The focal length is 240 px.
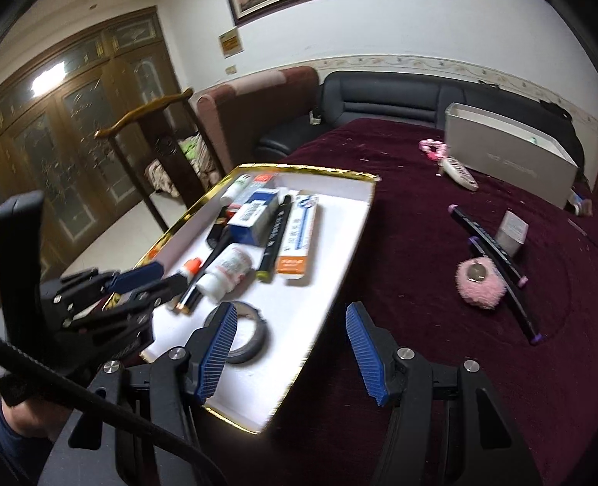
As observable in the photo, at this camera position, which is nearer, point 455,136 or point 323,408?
point 323,408

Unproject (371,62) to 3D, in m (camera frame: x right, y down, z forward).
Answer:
(0.527, -1.273, 1.253)

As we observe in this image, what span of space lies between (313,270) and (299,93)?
63.58 inches

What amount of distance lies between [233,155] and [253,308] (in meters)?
1.269

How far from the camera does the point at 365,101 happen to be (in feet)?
4.177

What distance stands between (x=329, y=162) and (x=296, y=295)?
0.983 feet

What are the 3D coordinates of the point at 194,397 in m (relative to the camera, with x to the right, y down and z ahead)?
(-0.032, 0.047, 0.056)

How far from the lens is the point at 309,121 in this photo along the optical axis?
4.763 ft

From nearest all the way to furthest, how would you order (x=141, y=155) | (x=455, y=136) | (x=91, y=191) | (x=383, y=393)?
1. (x=383, y=393)
2. (x=455, y=136)
3. (x=91, y=191)
4. (x=141, y=155)

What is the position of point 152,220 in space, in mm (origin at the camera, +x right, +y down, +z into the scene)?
(-1401, -226, 1962)

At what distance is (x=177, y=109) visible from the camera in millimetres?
2486

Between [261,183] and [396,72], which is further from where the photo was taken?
[396,72]

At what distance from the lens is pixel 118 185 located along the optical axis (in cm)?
217.5

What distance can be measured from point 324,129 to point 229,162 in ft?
2.108

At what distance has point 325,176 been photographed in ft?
1.091

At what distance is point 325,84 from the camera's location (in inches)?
54.07

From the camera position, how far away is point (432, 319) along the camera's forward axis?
18.6 centimetres

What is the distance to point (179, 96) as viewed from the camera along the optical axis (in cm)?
72.7

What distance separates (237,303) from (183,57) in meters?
3.354

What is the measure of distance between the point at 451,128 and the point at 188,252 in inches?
19.09

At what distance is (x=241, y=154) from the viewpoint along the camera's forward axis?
4.350 ft

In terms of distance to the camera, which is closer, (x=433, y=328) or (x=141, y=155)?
(x=433, y=328)

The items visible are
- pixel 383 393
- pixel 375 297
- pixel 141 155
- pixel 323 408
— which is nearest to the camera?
pixel 383 393
